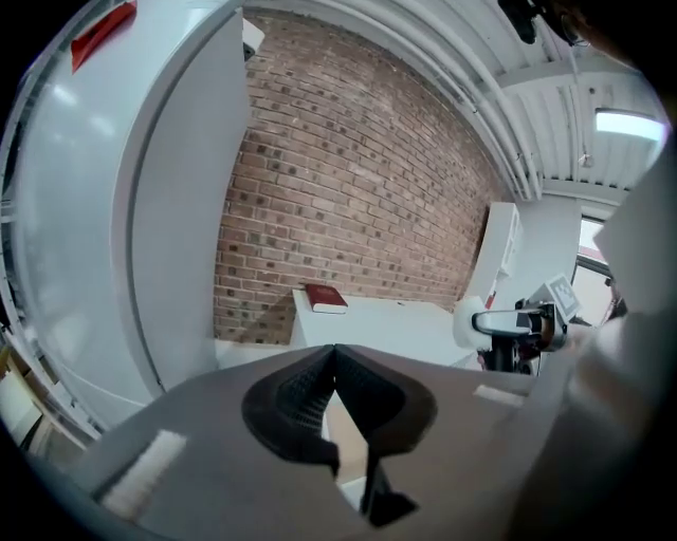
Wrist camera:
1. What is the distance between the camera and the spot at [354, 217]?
0.851 metres
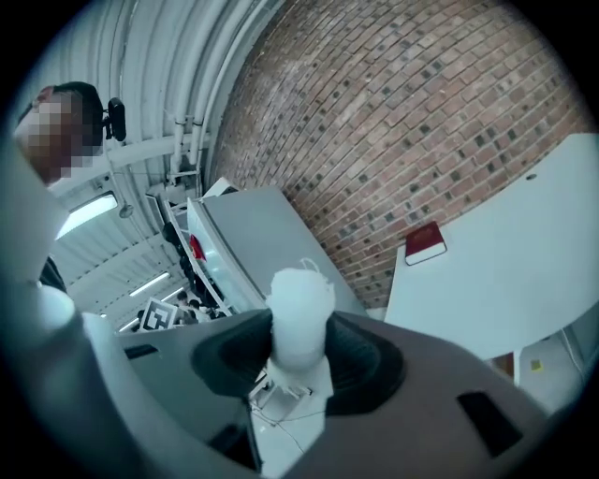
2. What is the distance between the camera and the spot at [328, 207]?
0.836 metres
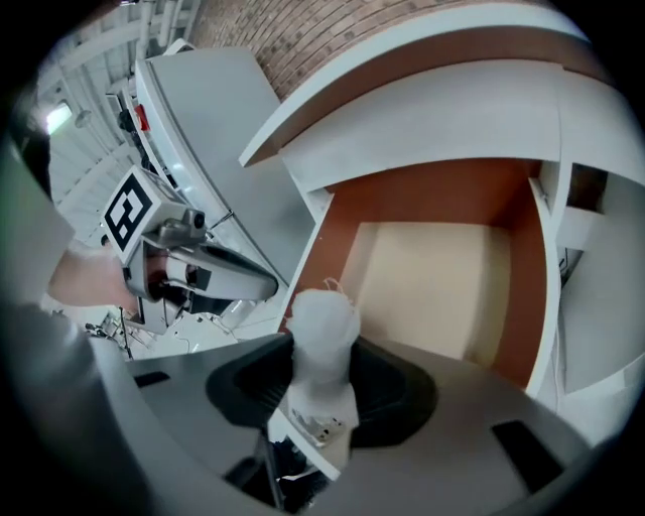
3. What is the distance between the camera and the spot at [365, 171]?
0.154 metres
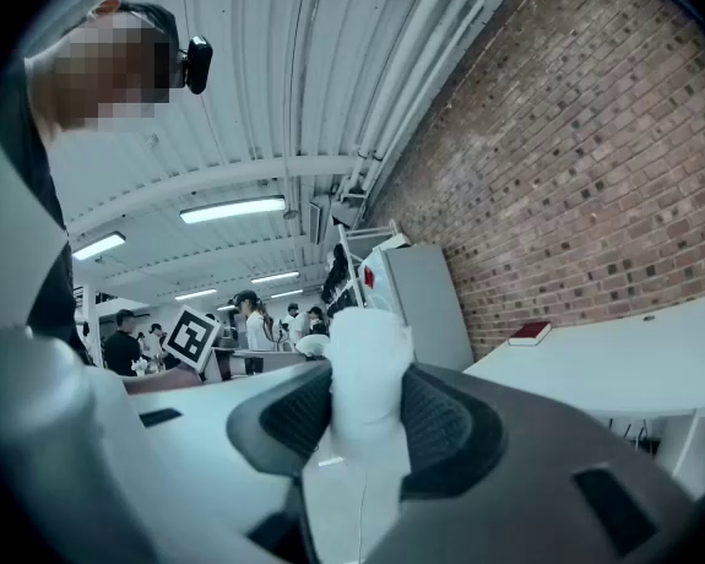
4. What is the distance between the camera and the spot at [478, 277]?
1.131 metres
